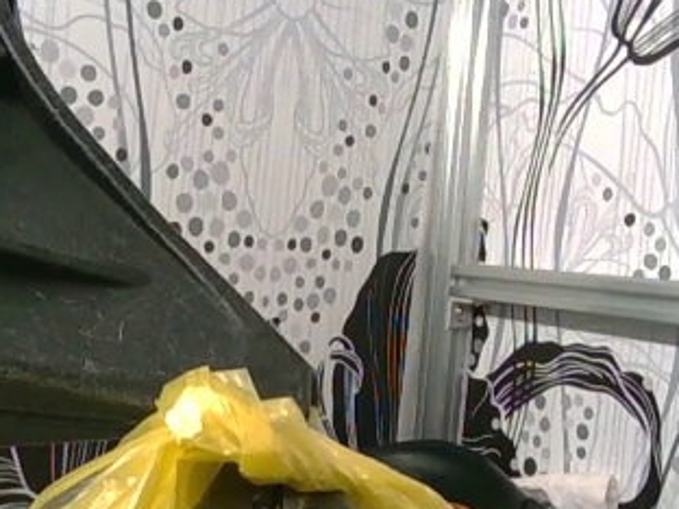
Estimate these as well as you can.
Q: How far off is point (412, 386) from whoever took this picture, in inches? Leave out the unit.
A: 33
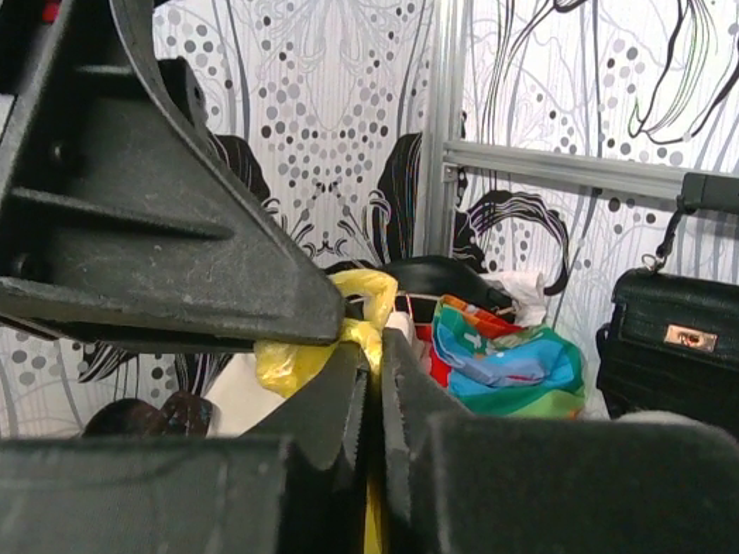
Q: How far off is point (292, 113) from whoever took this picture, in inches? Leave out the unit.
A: 28
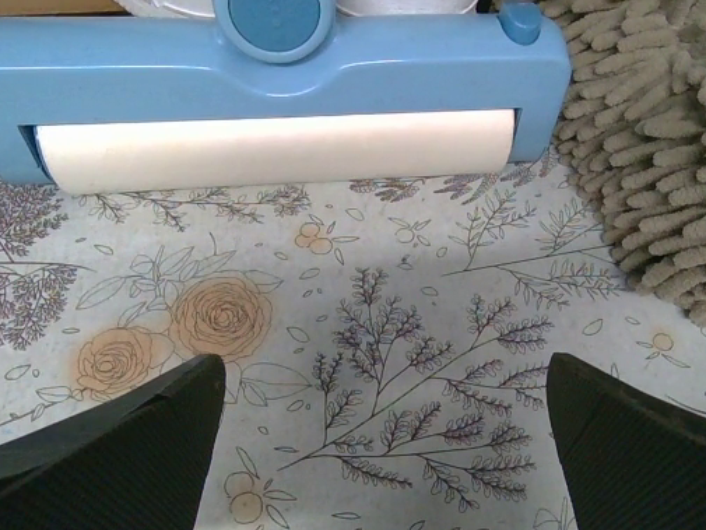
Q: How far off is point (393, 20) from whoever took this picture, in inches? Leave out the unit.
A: 8
